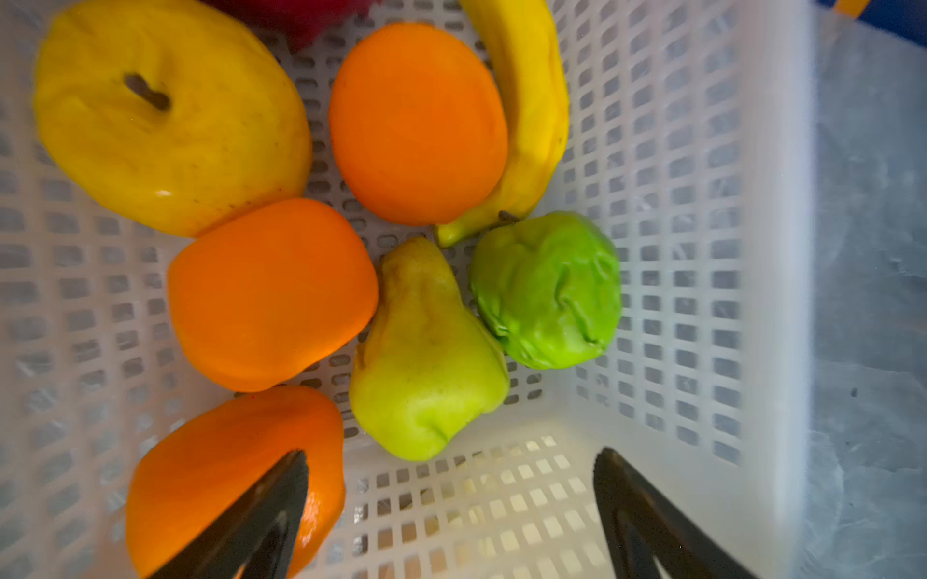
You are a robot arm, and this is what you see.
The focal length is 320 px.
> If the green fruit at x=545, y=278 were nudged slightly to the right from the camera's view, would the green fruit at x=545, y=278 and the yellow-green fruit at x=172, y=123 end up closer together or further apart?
further apart
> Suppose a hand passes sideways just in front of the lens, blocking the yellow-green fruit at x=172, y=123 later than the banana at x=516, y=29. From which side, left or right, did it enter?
right
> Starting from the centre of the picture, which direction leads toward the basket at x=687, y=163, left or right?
right
